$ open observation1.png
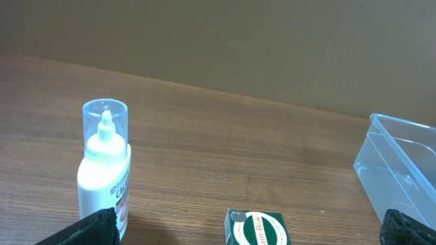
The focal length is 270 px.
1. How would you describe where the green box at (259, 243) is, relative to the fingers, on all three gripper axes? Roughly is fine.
8 mm right, 143 mm down, 115 mm forward
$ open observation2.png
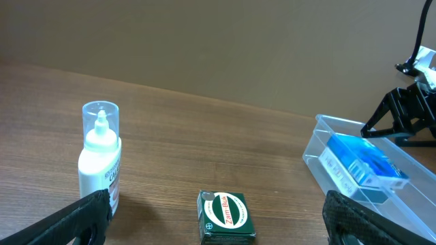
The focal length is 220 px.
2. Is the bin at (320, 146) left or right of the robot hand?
right
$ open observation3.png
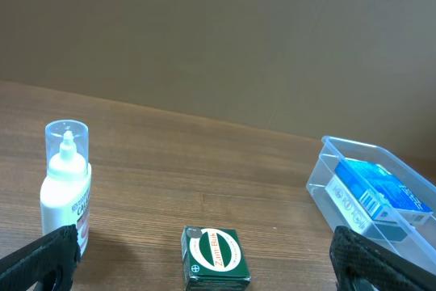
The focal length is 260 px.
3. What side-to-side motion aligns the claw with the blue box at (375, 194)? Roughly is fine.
225 mm right
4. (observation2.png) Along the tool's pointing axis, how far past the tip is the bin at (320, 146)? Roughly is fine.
287 mm
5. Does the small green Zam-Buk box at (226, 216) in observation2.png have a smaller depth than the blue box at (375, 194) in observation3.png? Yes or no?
yes
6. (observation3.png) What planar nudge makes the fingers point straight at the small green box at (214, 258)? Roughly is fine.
8 mm right, 143 mm down
